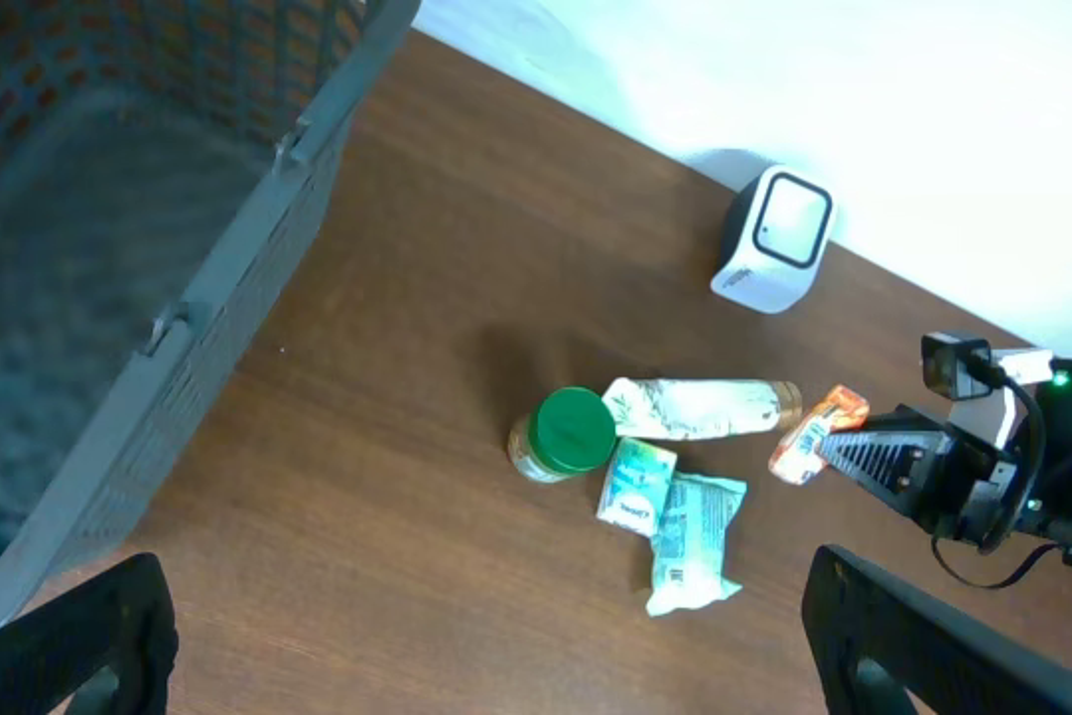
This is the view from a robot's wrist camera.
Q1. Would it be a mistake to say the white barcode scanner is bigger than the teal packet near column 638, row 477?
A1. no

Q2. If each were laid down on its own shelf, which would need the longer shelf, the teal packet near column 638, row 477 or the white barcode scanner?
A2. the white barcode scanner

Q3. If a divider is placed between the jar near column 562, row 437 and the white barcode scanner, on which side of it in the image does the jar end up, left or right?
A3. left

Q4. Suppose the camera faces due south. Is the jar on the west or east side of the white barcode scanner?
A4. east

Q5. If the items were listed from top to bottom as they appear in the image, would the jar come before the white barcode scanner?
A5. no

